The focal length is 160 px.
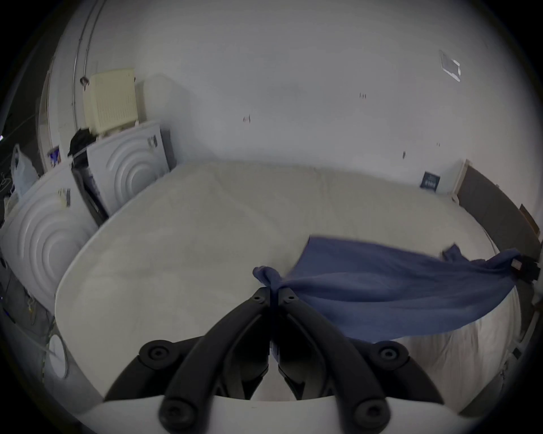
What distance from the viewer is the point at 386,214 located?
50.6 cm

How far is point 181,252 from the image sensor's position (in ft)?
1.19

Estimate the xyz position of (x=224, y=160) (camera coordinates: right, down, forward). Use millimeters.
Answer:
(-321, -391, 1020)

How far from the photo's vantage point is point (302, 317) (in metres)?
0.07

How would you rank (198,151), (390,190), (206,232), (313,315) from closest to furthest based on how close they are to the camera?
(313,315), (206,232), (390,190), (198,151)

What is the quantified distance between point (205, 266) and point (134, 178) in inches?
32.51

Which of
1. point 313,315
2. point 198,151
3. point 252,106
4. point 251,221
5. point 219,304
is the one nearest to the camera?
point 313,315

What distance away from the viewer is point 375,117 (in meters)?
0.66

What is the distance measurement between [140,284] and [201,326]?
0.630 feet

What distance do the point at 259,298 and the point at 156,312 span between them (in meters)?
0.30

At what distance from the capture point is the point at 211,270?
32.9 cm

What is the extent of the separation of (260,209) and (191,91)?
96.0 centimetres

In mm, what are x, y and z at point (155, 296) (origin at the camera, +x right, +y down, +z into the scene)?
(-252, 171, 261)

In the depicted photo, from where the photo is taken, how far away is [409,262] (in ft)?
1.03

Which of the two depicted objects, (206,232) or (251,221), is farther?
(251,221)

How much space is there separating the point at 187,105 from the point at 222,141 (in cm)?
37.4

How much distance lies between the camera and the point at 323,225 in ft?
1.48

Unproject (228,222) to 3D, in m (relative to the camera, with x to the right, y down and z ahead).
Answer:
(-0.124, 0.014, 0.455)

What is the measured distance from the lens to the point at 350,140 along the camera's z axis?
78.1cm

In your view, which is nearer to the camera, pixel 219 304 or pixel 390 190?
pixel 219 304

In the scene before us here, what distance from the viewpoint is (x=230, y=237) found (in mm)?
409

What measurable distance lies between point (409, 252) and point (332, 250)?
10.00 inches
